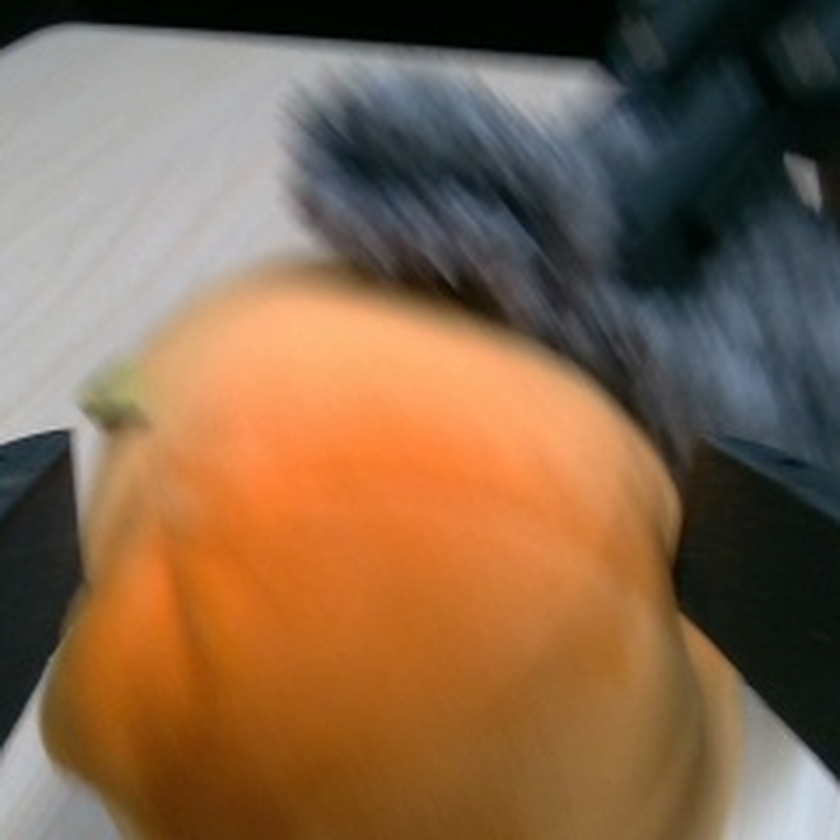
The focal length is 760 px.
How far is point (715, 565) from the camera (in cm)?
8.9
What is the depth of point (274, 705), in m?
0.083
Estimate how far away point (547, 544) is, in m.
0.102
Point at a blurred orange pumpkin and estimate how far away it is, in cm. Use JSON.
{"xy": [376, 579], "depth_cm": 9.9}
